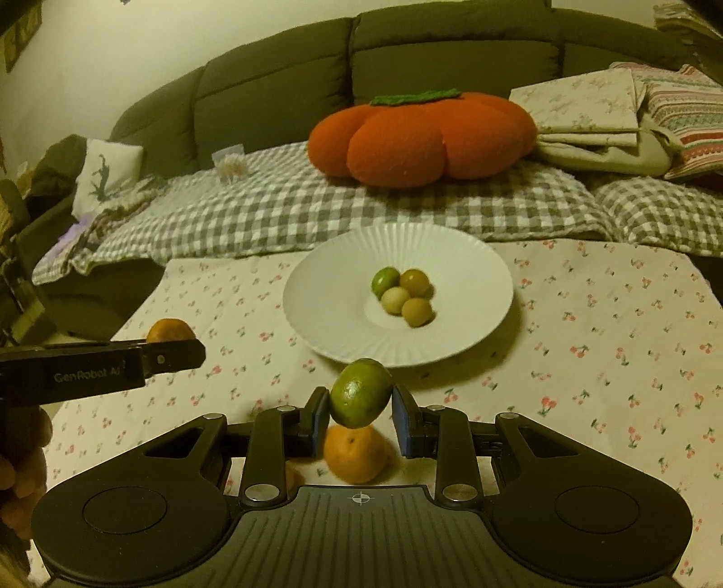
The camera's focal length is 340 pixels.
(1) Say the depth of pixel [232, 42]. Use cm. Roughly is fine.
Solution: around 89 cm
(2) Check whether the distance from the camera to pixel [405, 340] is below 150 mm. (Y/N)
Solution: N
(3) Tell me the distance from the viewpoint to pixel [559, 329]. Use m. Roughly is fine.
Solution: around 0.27 m
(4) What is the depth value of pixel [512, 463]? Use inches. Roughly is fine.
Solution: around 3 in
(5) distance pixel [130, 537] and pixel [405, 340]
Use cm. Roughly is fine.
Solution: around 25 cm
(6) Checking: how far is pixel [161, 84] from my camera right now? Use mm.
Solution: around 1014 mm
